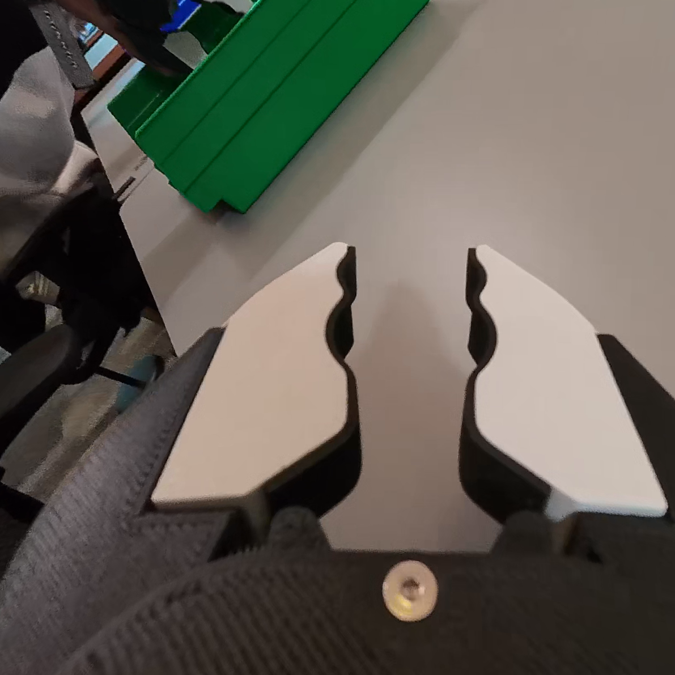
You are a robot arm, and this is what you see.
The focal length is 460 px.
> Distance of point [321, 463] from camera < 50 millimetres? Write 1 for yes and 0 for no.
0
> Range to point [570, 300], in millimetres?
Roughly 172 millimetres
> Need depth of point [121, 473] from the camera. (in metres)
Roughly 0.076 metres
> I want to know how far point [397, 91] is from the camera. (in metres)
Roughly 0.338 metres
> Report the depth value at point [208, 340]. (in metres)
Roughly 0.097 metres
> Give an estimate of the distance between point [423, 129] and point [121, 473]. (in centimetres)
Roughly 28.5 centimetres
